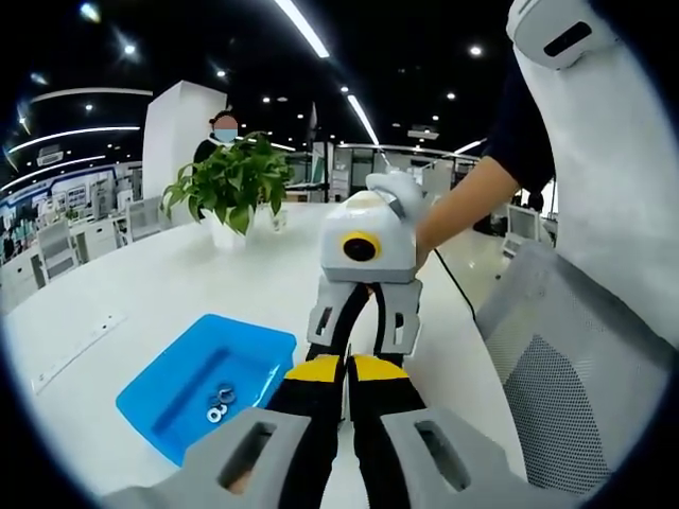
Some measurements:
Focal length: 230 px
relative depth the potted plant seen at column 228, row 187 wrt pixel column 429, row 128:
-412 cm
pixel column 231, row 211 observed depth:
52 cm
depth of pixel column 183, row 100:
192 cm
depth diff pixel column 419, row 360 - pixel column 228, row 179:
-22 cm
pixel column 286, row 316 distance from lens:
32 cm
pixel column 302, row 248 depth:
64 cm
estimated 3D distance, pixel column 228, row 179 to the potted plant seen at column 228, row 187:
4 cm
